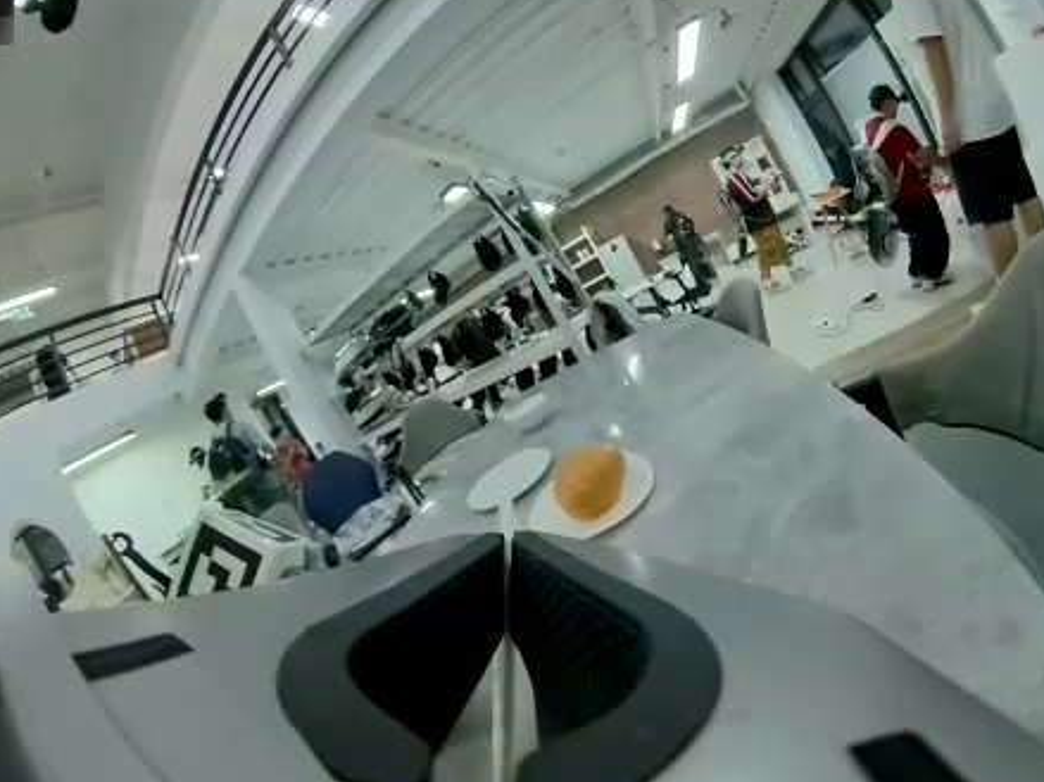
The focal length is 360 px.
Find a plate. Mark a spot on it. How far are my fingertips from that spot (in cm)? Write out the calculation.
Where the fingertips would meet: at (490, 525), depth: about 10.7 cm
Plate: at (526, 467), depth: about 59.1 cm
Ahead = object depth - fingertip depth = 59.1 - 10.7 = 48.4 cm
Right of the fingertips: about 3.1 cm
Down from the fingertips: about 13.3 cm
Distance = sqrt(ahead^2 + right^2 + down^2) = sqrt(48.4^2 + 3.1^2 + 13.3^2) = 50.3 cm
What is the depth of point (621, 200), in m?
4.972
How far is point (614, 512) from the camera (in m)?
0.351
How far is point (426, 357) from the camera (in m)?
2.815
